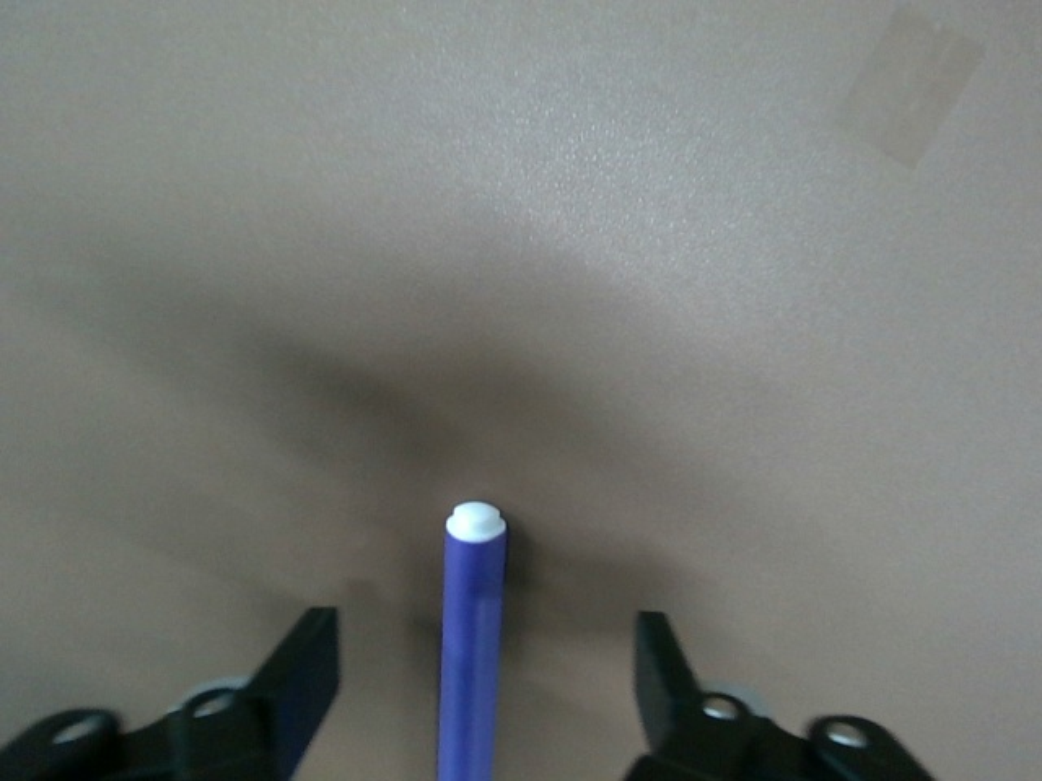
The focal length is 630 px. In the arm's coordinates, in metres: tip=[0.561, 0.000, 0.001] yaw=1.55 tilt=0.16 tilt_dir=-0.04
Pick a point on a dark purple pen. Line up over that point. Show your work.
Dark purple pen: pixel (474, 641)
Where the gripper would land: (486, 635)
Error right in the image ≈ -0.003 m
Error up in the image ≈ 0.003 m
Image right, in the arm's axes = (cos(yaw), sin(yaw)) = (cos(1.55), sin(1.55)) = (0.021, 1.000)
Image up, in the arm's axes = (-sin(yaw), cos(yaw)) = (-1.000, 0.021)
Move = error right * image right + error up * image up = -0.003 * (0.021, 1.000) + 0.003 * (-1.000, 0.021) = (-0.003, -0.003) m
Goal = tip + move = (0.561, 0.000) + (-0.003, -0.003) = (0.558, -0.003) m
Distance to move = sqrt((-0.003)^2 + (-0.003)^2) = 0.004 m
Lined up to begin with (within 0.02 m)? 0.004 < 0.02, so yes
